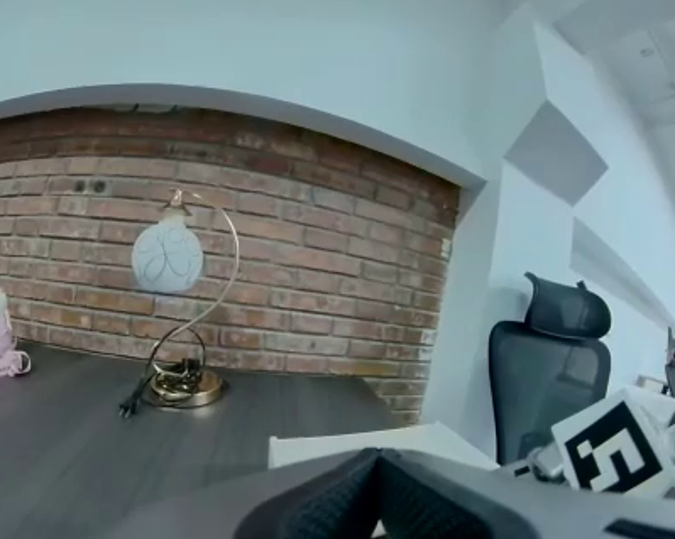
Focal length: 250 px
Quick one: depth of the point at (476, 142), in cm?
69.7cm.

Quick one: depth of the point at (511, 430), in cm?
42.9cm.

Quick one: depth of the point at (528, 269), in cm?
65.0cm.

